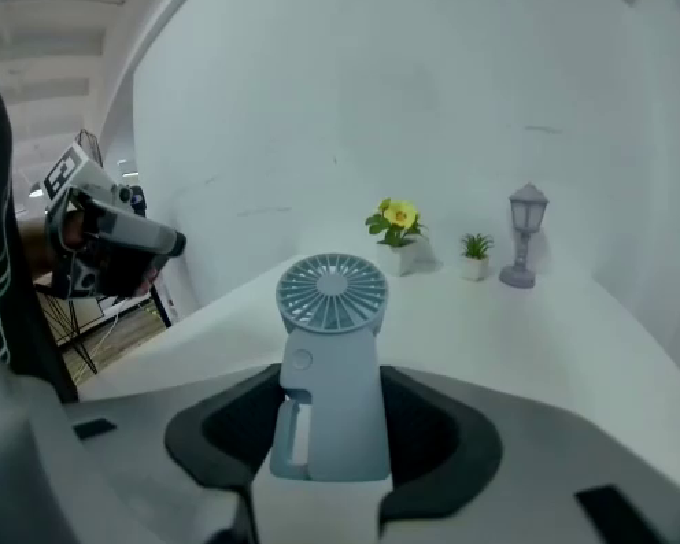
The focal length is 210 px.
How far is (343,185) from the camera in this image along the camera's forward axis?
1.604 ft

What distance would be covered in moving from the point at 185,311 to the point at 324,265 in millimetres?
1631

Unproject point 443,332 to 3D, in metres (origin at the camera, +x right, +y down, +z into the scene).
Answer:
(0.141, 0.084, 0.264)

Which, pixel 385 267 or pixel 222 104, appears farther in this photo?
pixel 222 104

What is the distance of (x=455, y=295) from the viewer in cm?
33.9

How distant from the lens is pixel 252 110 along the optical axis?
49.2 centimetres

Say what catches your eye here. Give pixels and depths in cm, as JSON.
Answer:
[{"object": "small pale blue hand fan", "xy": [331, 370], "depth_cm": 9.8}]

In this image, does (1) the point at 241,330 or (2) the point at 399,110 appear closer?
(1) the point at 241,330

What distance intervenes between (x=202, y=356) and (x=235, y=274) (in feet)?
2.093

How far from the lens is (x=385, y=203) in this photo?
0.367 m

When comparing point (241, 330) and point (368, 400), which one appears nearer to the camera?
point (368, 400)

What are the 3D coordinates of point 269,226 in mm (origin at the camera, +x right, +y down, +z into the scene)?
(-230, -145, 640)

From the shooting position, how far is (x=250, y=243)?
70.9cm

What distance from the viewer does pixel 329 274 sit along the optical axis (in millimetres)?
120

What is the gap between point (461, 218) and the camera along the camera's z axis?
1.326ft

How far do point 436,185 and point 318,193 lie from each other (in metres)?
0.295

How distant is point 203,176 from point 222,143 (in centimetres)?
18.3

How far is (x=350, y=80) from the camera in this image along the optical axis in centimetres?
36.8
